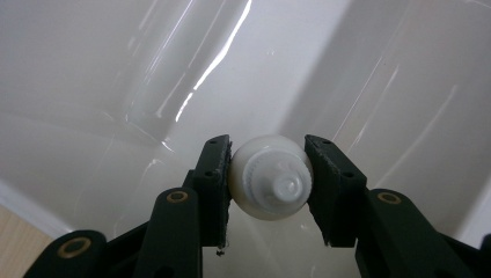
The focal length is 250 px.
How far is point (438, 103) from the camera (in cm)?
19.0
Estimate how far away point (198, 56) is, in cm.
19.8
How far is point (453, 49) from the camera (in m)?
0.192
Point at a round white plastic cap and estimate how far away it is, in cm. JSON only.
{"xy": [270, 184], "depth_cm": 8.0}
